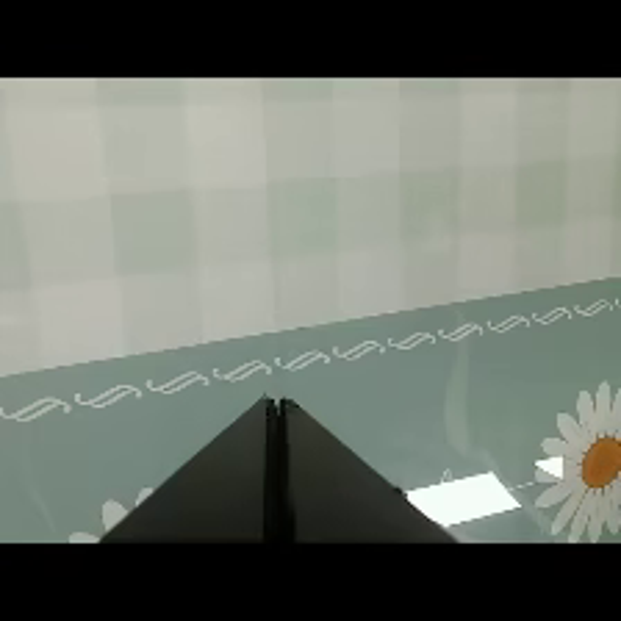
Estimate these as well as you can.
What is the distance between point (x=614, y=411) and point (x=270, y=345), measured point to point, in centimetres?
26.8 centimetres

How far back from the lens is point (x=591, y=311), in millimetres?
443 millimetres

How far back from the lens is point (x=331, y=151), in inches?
13.8 inches

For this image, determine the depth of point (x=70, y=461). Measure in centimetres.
32.9 centimetres

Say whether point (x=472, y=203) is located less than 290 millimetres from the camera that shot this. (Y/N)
N

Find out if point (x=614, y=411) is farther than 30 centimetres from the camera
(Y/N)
Y

